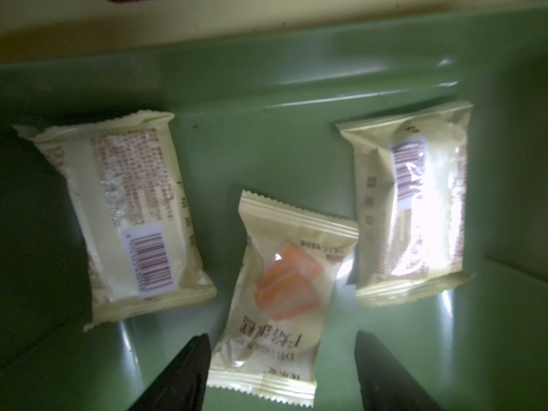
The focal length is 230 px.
> In the wrist camera, up or down from the end effector centerline, how far is the beige packet at (114, 159)?
up 0.063 m
> With 0.013 m more along my pointing direction, would I still be short of the beige packet at (114, 159)? Yes or no?
yes
> From the wrist camera view, is the beige packet at (114, 159) on the gripper's left side? Yes or no?
yes
> How far forward until the jaws are level with the barcode at (144, 238)?
approx. 0.018 m
